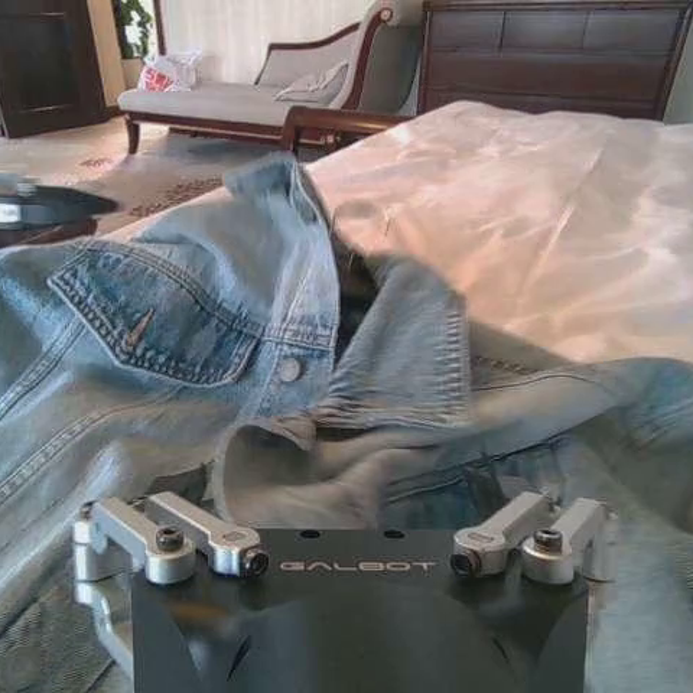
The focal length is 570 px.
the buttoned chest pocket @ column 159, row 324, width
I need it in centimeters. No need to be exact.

About 8 cm, judging by the image.

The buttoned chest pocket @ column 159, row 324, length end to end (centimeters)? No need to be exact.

I make the buttoned chest pocket @ column 159, row 324 about 14 cm.

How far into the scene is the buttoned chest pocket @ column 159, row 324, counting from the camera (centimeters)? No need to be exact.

40 cm or so.

